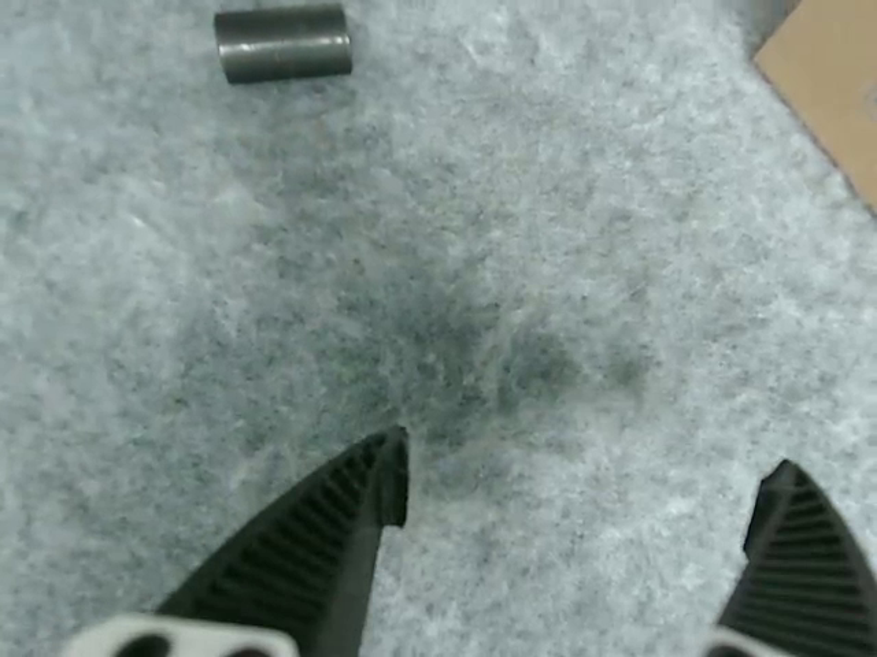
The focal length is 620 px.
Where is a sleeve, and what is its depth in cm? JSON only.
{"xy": [284, 41], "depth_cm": 16.2}
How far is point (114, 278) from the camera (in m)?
0.153
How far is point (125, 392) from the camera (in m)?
0.147
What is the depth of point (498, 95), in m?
0.181
